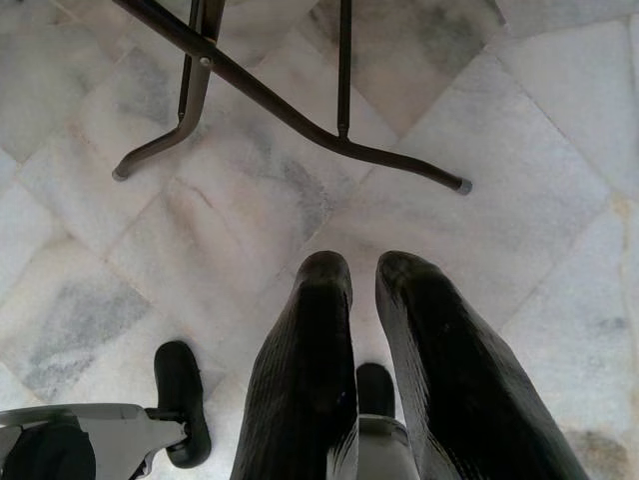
The spot at pixel <286, 154> has a depth from the camera of 72.9 centimeters.
The z-distance from the camera to the spot at pixel <64, 372> is 69.6 centimeters.
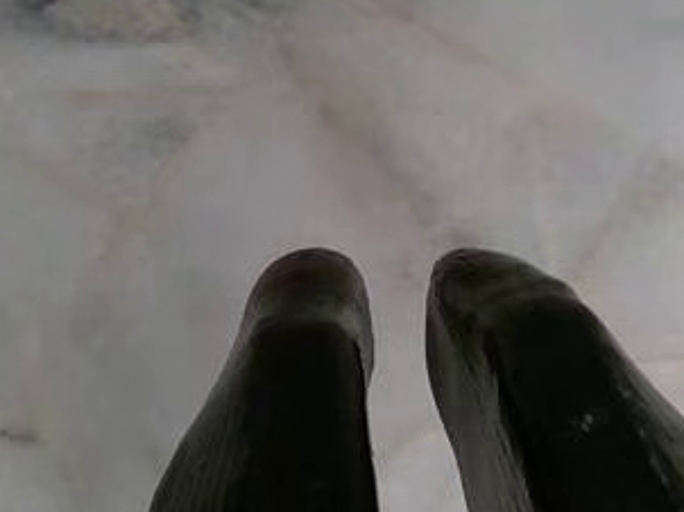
The spot at pixel <286, 28> has a depth from the camera of 72.1 centimeters.
The z-distance from the camera to the spot at pixel <497, 161> is 69.2 centimeters.
